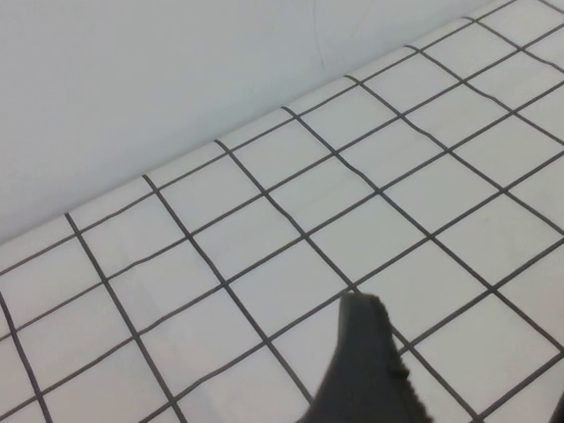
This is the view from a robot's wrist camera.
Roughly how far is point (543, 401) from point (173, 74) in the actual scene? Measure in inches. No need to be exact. Looks like 10 inches.
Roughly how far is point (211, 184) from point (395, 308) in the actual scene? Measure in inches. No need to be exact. Looks like 5 inches.
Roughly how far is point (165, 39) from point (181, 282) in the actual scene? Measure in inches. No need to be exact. Looks like 5 inches.
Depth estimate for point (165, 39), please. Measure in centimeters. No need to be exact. 33 centimeters from the camera.
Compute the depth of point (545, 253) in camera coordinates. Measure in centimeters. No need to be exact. It's about 29 centimeters away.
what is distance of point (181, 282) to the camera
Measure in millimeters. About 311 millimeters from the camera.
